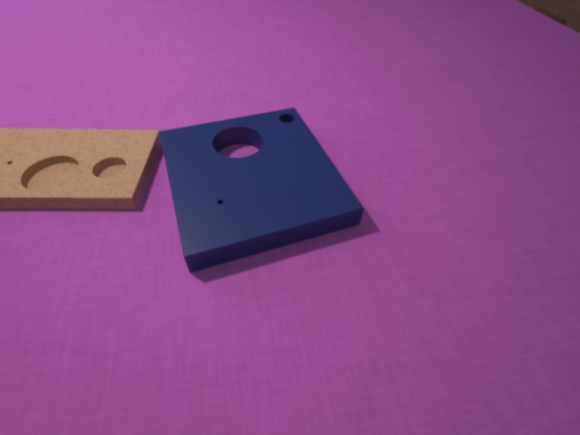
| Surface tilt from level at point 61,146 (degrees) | 0 |
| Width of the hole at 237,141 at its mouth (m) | 0.047 |
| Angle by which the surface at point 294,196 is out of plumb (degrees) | 90 |
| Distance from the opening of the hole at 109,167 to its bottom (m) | 0.008 |
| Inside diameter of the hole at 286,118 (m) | 0.016 |
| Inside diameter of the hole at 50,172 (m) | 0.045 |
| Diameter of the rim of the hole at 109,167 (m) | 0.028 |
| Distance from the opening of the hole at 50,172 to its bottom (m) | 0.007 |
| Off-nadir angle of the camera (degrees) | 41 |
